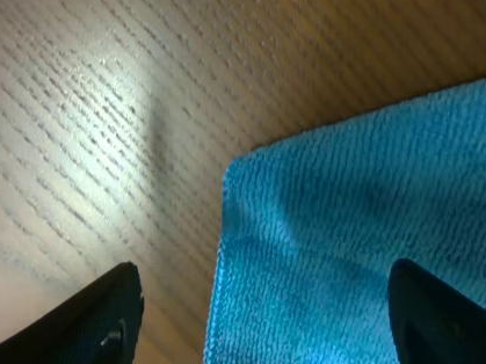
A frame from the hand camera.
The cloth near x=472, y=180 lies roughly 68 mm from the fingertips.
